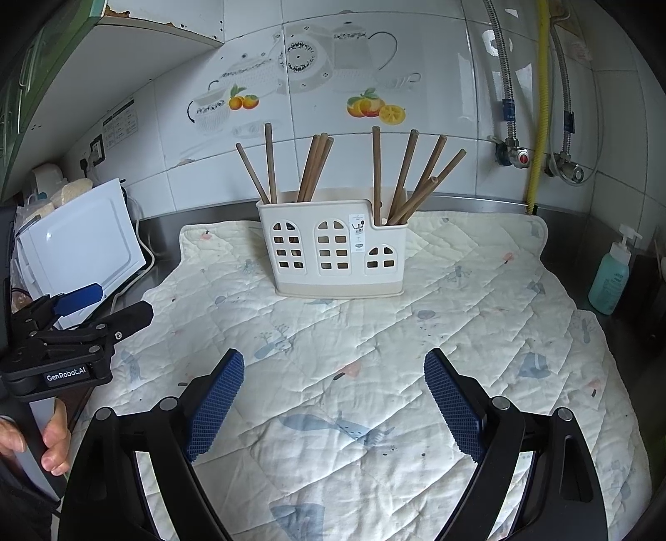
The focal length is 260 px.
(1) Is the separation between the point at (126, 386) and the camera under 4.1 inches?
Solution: nope
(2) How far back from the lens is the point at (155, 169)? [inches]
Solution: ~18.6 inches
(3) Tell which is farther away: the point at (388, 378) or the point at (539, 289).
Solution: the point at (539, 289)
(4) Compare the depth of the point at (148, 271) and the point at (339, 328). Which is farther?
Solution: the point at (148, 271)
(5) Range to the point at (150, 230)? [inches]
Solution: ~21.9 inches
